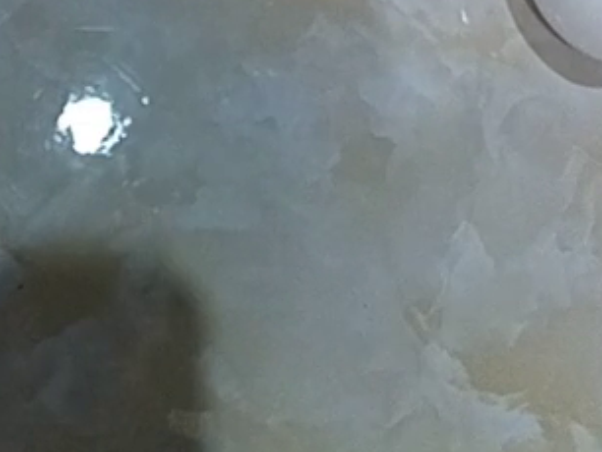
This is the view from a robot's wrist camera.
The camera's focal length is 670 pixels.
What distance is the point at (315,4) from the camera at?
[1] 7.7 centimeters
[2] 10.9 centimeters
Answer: 2
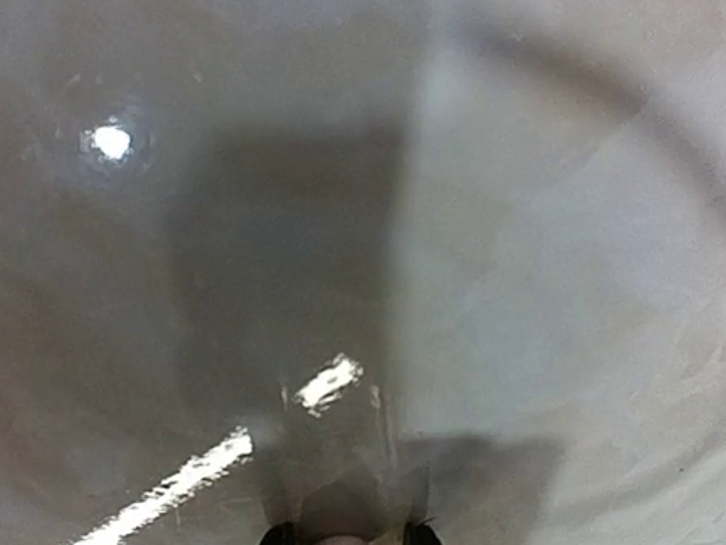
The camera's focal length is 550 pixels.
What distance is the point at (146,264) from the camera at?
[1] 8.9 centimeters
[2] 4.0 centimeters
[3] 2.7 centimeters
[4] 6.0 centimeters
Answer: 4
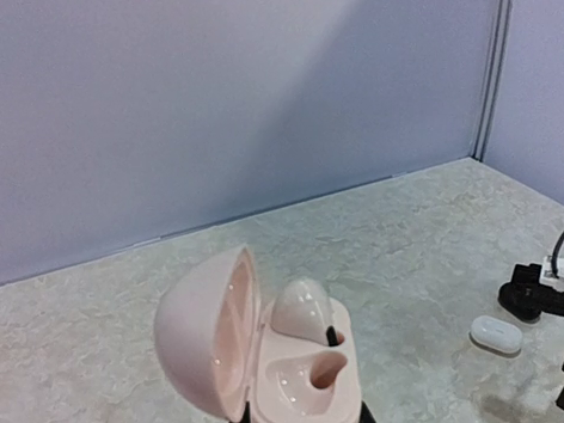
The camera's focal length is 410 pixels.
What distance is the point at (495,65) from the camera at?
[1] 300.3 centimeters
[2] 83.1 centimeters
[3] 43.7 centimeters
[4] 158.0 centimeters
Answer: 2
